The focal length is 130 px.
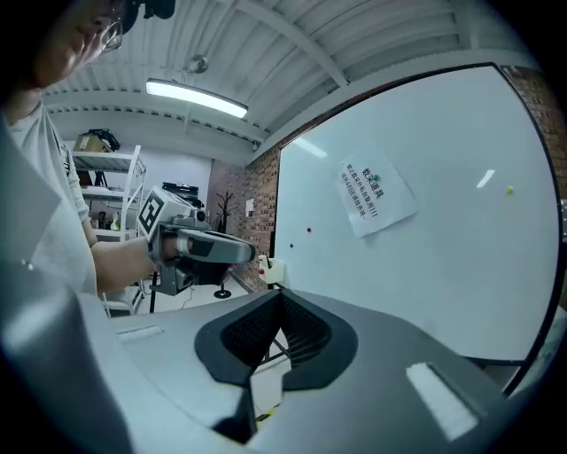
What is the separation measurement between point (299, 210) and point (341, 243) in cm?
27.4

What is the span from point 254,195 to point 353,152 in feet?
6.45

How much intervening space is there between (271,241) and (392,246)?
0.65 m

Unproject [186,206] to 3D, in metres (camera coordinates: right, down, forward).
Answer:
(-0.155, -0.031, 0.186)

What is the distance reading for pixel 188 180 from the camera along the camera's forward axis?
4463 millimetres

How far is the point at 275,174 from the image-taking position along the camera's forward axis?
181.6cm

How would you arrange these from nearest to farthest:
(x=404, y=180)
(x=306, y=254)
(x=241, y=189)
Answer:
(x=404, y=180) → (x=306, y=254) → (x=241, y=189)

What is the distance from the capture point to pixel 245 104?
58.60 inches

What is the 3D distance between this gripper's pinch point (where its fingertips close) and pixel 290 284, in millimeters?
617

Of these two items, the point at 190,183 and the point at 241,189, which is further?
the point at 190,183

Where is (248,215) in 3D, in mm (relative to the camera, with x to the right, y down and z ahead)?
(-626, -174, 2354)

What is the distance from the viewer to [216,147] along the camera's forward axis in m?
2.05

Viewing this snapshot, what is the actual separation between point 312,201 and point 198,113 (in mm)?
2206

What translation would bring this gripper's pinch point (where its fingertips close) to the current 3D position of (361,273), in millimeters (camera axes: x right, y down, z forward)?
(264, 104, 283)

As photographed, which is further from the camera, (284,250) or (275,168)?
(275,168)

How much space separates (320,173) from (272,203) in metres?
1.29

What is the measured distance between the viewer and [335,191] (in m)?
0.50

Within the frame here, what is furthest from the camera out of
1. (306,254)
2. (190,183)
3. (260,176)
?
(190,183)

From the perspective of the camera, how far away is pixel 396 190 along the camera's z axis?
1.048ft

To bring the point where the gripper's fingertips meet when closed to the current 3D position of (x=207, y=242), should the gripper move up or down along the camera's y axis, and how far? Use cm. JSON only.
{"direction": "up", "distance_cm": 3.2}

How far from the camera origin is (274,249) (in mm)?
804

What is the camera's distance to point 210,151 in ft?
6.77

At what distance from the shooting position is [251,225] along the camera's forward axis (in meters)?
2.25

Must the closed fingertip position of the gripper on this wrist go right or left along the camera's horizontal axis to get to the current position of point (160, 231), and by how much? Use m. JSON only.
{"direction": "left", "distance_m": 0.147}

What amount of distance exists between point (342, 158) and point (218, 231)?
191.2 centimetres

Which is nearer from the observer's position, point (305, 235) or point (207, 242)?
point (207, 242)

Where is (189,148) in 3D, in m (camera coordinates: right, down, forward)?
(-1.649, -1.349, 1.872)
